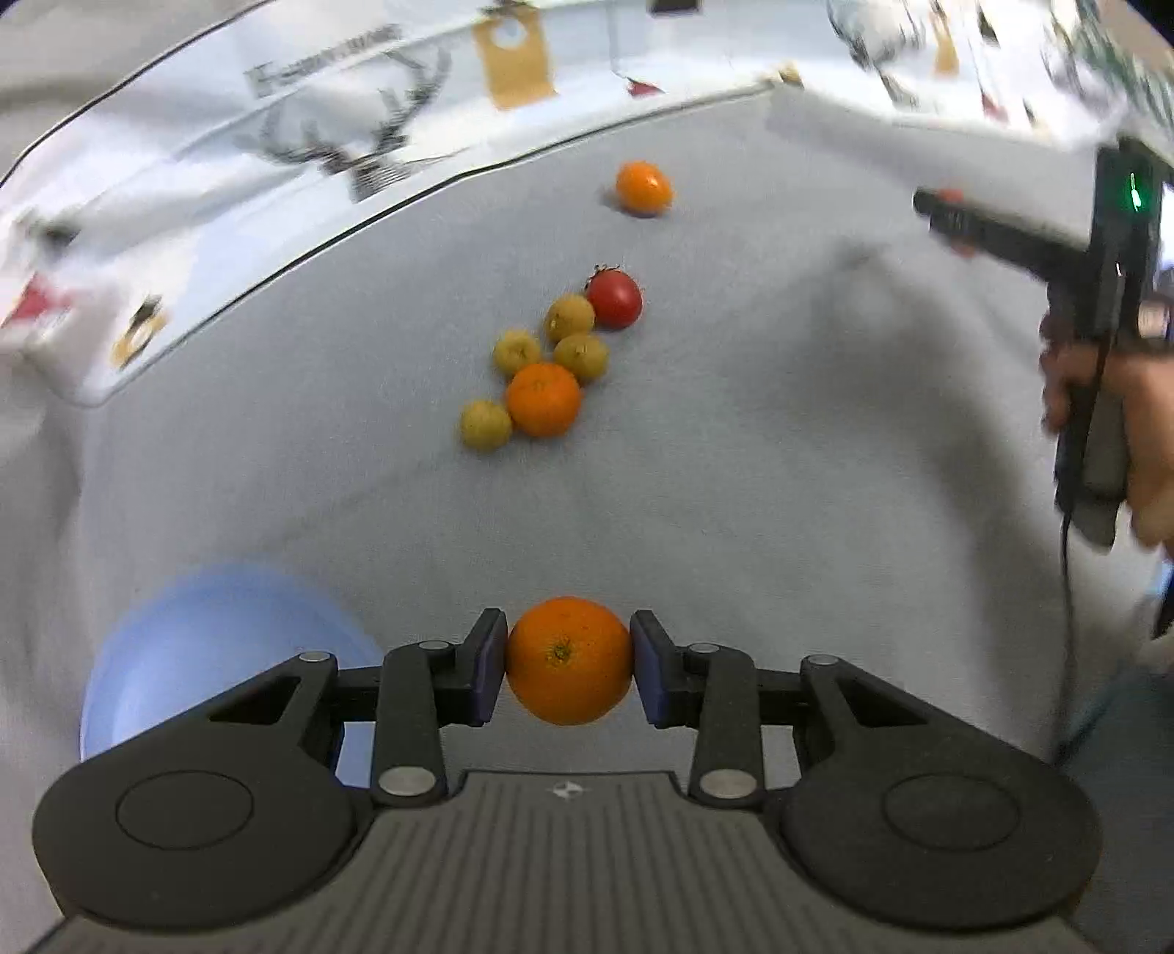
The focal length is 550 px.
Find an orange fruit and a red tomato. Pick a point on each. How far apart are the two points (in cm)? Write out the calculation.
Orange fruit: pixel (569, 650), depth ≈ 12.7 cm
Red tomato: pixel (617, 299), depth ≈ 28.4 cm
Gap across the image ≈ 14.5 cm
Depth gap = 28.4 − 12.7 = 15.7 cm
Straight-line distance = √(gap across the image² + depth gap²) = √(14.5² + 15.7²) = 21.4 cm
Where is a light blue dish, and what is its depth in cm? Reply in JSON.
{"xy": [218, 627], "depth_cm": 21.4}
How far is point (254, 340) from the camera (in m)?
0.305
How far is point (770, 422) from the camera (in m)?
0.268
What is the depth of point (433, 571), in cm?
24.3
